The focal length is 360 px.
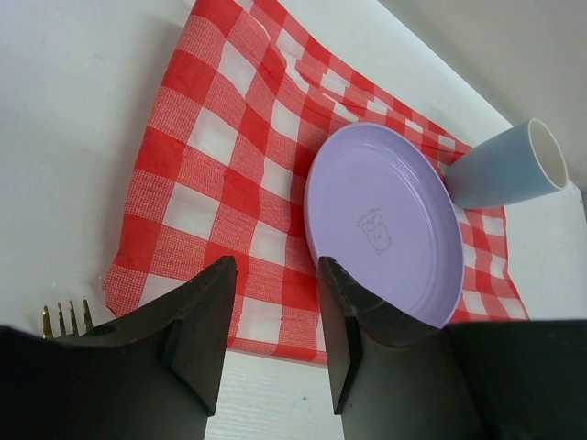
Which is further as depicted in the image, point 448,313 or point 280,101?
point 448,313

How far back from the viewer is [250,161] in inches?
10.18

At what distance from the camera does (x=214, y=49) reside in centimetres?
23.3

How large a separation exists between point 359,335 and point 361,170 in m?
0.282

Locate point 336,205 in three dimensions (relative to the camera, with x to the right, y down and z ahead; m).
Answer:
(0.035, -0.017, 0.311)

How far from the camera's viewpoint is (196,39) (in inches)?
8.95

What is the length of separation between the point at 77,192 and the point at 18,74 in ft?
0.249

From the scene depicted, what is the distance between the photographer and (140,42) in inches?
10.08

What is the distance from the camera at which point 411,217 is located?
369mm

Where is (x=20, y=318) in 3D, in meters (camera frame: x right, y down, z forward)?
(-0.139, 0.047, 0.180)

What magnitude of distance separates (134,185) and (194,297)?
0.127 meters

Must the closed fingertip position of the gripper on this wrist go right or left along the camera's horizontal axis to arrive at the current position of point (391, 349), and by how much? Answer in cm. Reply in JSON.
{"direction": "right", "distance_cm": 1.9}

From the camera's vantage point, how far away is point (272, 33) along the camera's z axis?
1.025 feet

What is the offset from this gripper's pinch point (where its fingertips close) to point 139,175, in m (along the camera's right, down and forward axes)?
(-0.083, -0.044, 0.053)

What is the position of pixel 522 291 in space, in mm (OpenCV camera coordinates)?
(308, 90, 484)

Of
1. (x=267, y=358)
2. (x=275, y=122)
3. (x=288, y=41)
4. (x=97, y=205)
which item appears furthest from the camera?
(x=288, y=41)

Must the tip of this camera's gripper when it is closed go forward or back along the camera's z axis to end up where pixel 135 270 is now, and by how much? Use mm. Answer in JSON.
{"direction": "forward", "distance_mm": 42}

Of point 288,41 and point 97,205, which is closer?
point 97,205

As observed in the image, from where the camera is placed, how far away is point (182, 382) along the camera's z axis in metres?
0.079

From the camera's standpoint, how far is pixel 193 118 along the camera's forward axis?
0.739ft

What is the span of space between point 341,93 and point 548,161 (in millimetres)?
246

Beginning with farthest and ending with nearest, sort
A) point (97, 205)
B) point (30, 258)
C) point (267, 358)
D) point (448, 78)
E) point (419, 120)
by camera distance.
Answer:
1. point (448, 78)
2. point (419, 120)
3. point (267, 358)
4. point (97, 205)
5. point (30, 258)

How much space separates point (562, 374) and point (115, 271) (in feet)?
0.651

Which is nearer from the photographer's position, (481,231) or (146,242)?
(146,242)

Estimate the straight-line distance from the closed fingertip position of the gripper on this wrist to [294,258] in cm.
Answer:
12.3

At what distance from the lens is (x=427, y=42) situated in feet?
1.711

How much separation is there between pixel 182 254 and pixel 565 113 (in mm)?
677
